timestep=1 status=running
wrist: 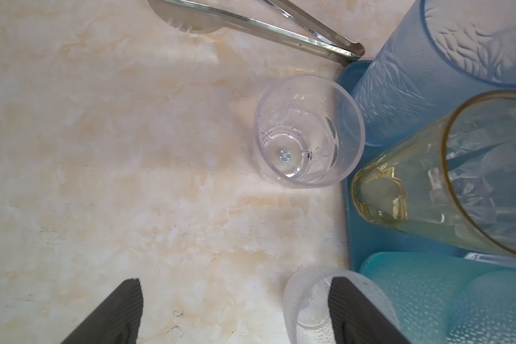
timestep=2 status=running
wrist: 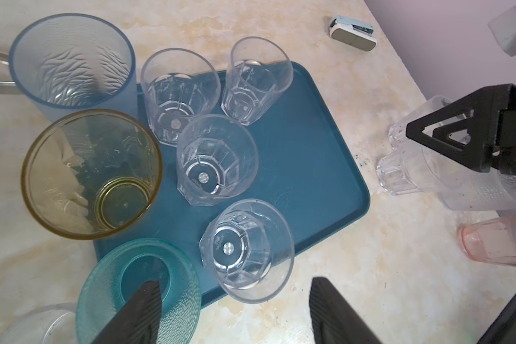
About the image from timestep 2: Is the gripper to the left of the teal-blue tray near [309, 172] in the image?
Yes.
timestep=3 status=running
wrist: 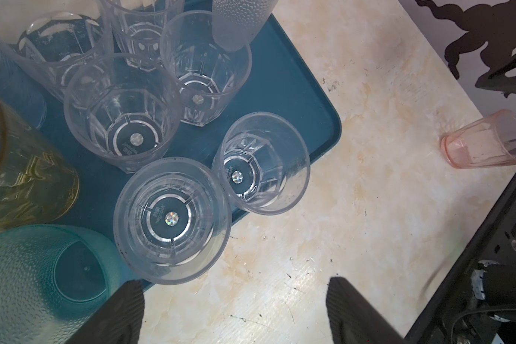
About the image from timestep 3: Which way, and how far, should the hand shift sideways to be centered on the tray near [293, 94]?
87 mm to the right.
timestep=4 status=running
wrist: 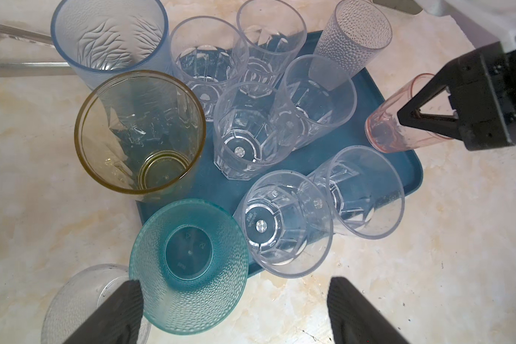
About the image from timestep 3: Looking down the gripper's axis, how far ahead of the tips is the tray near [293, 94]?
That'd be 289 mm.
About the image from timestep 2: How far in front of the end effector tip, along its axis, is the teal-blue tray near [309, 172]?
That'd be 271 mm.
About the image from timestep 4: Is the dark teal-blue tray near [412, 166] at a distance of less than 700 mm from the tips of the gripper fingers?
Yes.
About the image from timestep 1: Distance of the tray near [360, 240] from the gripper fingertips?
I estimate 201 mm.
